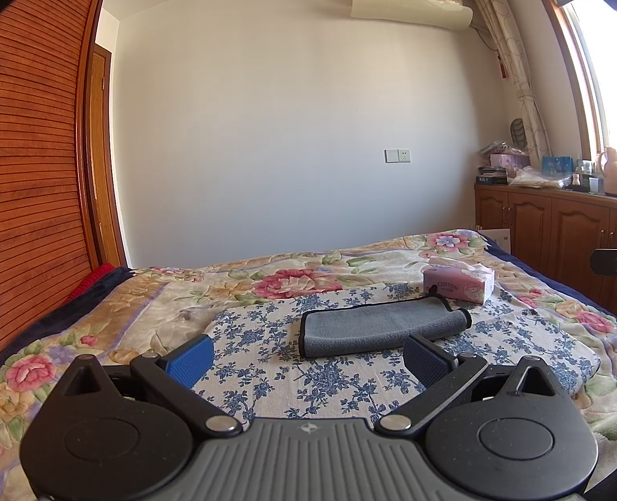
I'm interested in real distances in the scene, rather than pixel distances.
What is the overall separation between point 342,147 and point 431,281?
1.289 m

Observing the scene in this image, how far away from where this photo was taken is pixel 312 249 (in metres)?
1.821

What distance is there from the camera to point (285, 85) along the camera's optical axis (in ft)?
5.218

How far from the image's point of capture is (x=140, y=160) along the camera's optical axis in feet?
5.368

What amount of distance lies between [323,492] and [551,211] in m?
1.565

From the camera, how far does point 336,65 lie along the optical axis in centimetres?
157.2

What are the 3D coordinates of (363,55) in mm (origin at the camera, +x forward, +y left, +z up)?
(1558, -341, 1245)

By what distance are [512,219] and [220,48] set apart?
205.0 centimetres

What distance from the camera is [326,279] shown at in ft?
2.816

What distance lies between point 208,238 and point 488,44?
8.150ft

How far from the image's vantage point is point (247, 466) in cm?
4.5

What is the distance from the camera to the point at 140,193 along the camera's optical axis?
1.684 metres

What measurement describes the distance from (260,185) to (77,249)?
3.778 ft

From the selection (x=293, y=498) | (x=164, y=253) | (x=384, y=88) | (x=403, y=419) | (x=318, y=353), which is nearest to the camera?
(x=293, y=498)

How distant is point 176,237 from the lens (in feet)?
5.791

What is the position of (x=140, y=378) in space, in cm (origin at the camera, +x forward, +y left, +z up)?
(7.5, 5.3, -3.9)

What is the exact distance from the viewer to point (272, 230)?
1.787 m

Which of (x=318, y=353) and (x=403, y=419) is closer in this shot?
(x=403, y=419)

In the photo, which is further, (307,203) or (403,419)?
(307,203)

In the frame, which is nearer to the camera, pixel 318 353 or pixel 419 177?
pixel 318 353

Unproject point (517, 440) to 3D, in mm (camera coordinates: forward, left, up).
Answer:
(42, -46, -41)

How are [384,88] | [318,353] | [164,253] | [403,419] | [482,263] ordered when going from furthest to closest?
[164,253] > [384,88] > [482,263] > [318,353] > [403,419]

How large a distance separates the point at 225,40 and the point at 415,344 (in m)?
2.045
